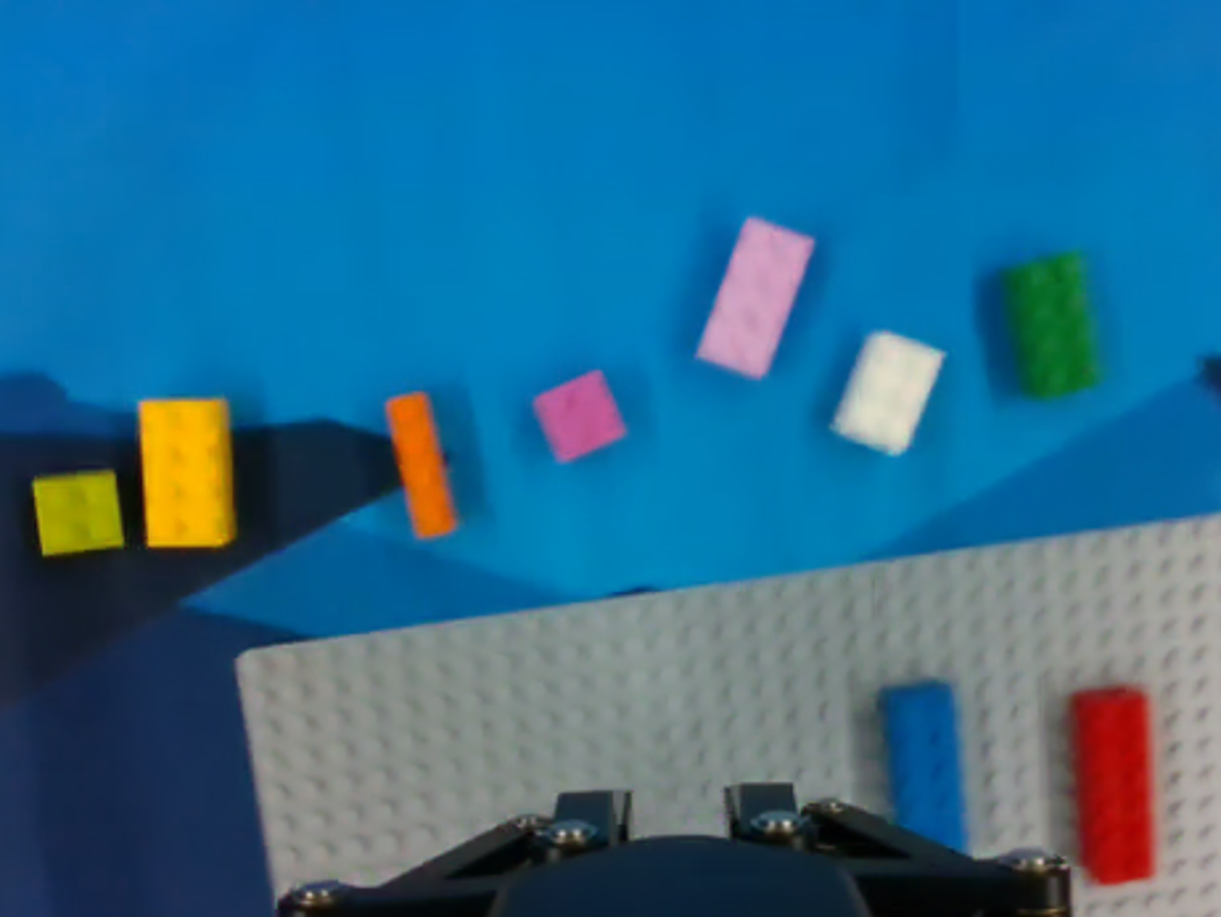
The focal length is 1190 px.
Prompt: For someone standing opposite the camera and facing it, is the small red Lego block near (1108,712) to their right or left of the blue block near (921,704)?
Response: left

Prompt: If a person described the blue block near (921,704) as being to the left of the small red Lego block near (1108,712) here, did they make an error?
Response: no

